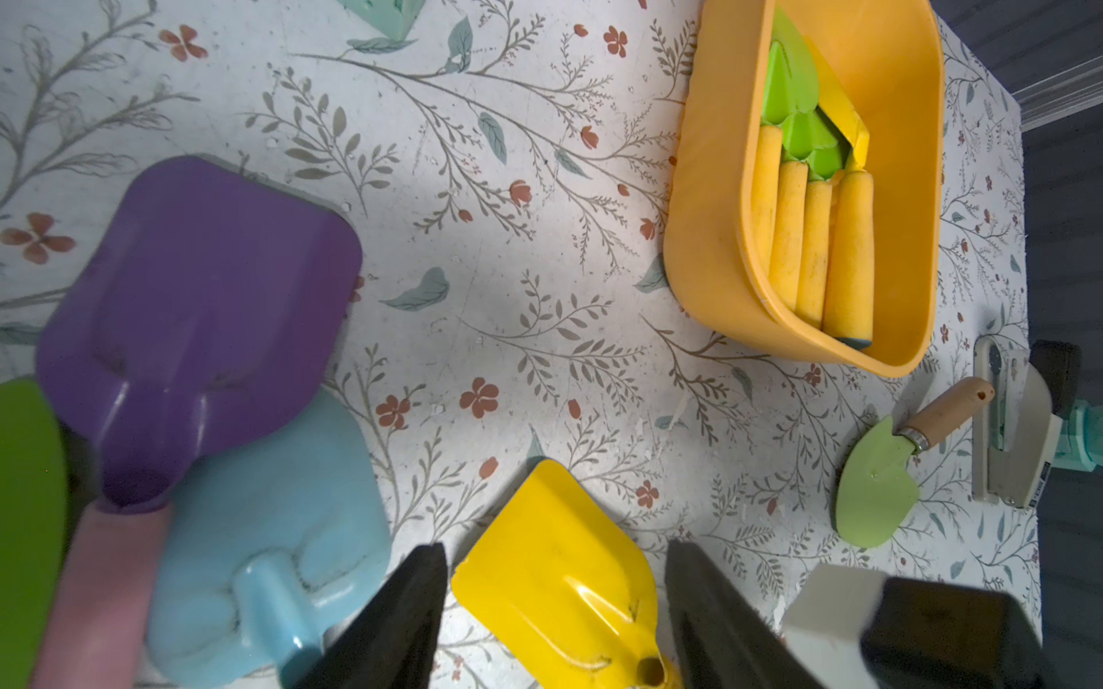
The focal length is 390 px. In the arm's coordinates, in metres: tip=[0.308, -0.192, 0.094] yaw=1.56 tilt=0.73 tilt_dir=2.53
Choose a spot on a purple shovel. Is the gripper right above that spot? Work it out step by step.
Purple shovel: pixel (197, 309)
Going straight down, the gripper lands at: (466, 491)
Gap right in the picture ≈ -0.089 m
Gap up in the picture ≈ 0.063 m
Picture right, in the arm's axes = (cos(yaw), sin(yaw)) = (cos(1.56), sin(1.56)) = (0.011, 1.000)
Picture up, in the arm's axes = (-sin(yaw), cos(yaw)) = (-1.000, 0.011)
Move = gap right * picture right + gap up * picture up = -0.089 * (0.011, 1.000) + 0.063 * (-1.000, 0.011) = (-0.064, -0.088) m
Target = tip + move = (0.308, -0.192) + (-0.064, -0.088) = (0.244, -0.280) m
Distance to move = sqrt((-0.064)^2 + (-0.088)^2) = 0.109 m
Lined up (within 0.02 m)? 0.109 >= 0.02, so no
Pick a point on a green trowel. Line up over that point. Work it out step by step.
Green trowel: pixel (876, 489)
Going straight down, the gripper lands at: (466, 491)
Gap right in the picture ≈ 0.301 m
Gap up in the picture ≈ -0.029 m
Picture right, in the arm's axes = (cos(yaw), sin(yaw)) = (cos(1.56), sin(1.56)) = (0.011, 1.000)
Picture up, in the arm's axes = (-sin(yaw), cos(yaw)) = (-1.000, 0.011)
Move = gap right * picture right + gap up * picture up = 0.301 * (0.011, 1.000) + (-0.029) * (-1.000, 0.011) = (0.032, 0.301) m
Target = tip + move = (0.308, -0.192) + (0.032, 0.301) = (0.340, 0.109) m
Distance to move = sqrt(0.032^2 + 0.301^2) = 0.303 m
Lined up already (within 0.02 m)? 0.303 >= 0.02, so no
